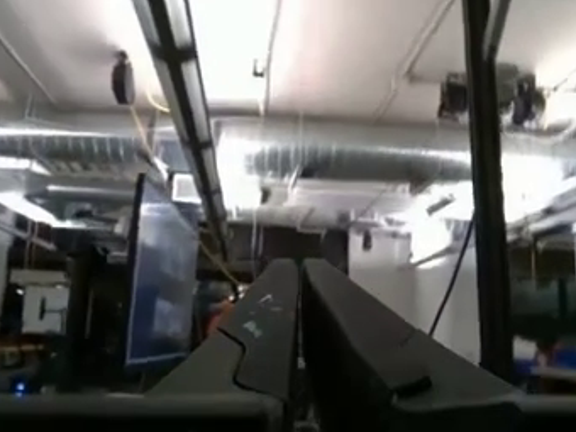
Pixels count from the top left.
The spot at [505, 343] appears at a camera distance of 0.78 m.
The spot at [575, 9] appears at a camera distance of 2.86 m.
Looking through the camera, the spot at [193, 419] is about 0.04 m away.
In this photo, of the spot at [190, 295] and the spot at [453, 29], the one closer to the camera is the spot at [190, 295].
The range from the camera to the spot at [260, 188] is 5.11 m.
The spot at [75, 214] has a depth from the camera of 5.59 m.
